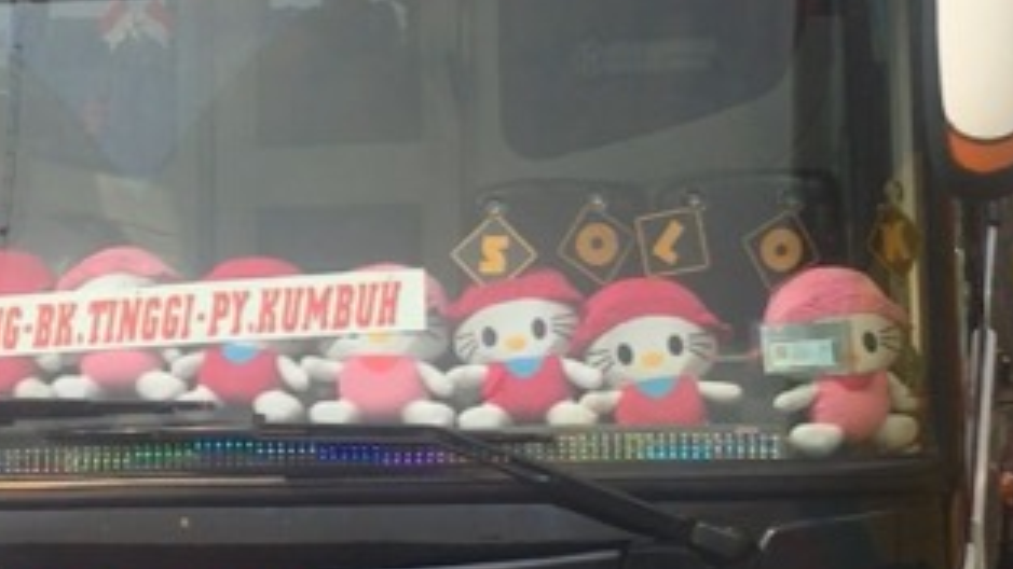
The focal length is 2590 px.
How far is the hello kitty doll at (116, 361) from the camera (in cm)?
413.7
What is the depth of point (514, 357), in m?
4.02
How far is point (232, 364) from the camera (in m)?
4.07
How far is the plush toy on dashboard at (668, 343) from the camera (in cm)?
399.0
